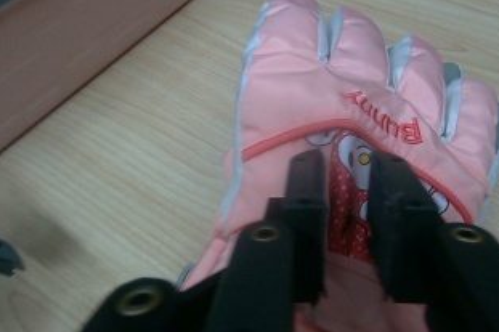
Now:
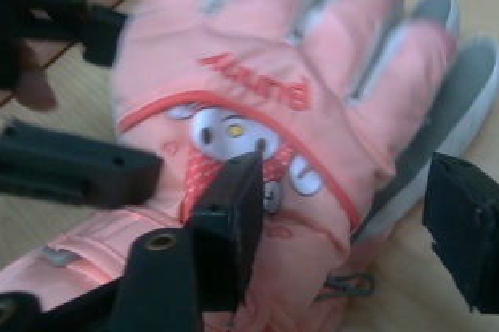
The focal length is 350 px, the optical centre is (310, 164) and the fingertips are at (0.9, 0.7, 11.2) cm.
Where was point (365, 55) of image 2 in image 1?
[443, 103]
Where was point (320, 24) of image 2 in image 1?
[405, 78]
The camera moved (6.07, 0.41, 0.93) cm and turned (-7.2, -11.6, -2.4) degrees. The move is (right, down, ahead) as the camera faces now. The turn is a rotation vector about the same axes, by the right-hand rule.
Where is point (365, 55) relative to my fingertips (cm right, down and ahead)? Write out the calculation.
Match in image 1: (443, 103)
Lens distortion: small
Without the rotation = (443, 103) rotated by (7.2, 11.6, 2.4) degrees = (542, 55)
Shift in x = 542 - 365 = 177 px
Pixels from centre = 542 - 310 = 232 px
Depth = (focal length * move right - pixels from centre * move ahead) / shift = (350 * 6.07 - 232 * 0.93) / 177 = (2124.5 - 215.76) / 177 = 1908.74 / 177 = 10.8 cm
Right of the camera = (x - centre x) * depth / focal length = (365 - 310) * 10.8 / 350 = 1.7 cm
Down from the camera = (y - centre y) * depth / focal length = (55 - 164) * 10.8 / 350 = -3.4 cm
From the fingertips = (right, down, depth) - fingertips = (1.7, -3.4, 10.8) - (0.9, 0.7, 11.2) = (0.8, -4.1, -0.4) cm
Would the fingertips close on that exact spot? no
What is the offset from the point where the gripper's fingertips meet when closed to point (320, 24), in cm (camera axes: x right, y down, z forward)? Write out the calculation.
Match in image 1: (405, 78)
Lens distortion: small
Without the rotation = (405, 78) rotated by (7.2, 11.6, 2.4) degrees = (498, 26)
Shift in x = 498 - 320 = 178 px
Pixels from centre = 498 - 310 = 188 px
Depth = (focal length * move right - pixels from centre * move ahead) / shift = (350 * 6.07 - 188 * 0.93) / 178 = (2124.5 - 174.84) / 178 = 1949.66 / 178 = 11.0 cm
Right of the camera = (x - centre x) * depth / focal length = (320 - 310) * 11.0 / 350 = 0.3 cm
Down from the camera = (y - centre y) * depth / focal length = (24 - 164) * 11.0 / 350 = -4.4 cm
From the fingertips = (right, down, depth) - fingertips = (0.3, -4.4, 11.0) - (0.9, 0.7, 11.2) = (-0.6, -5.1, -0.2) cm
Would the fingertips close on that exact spot? no
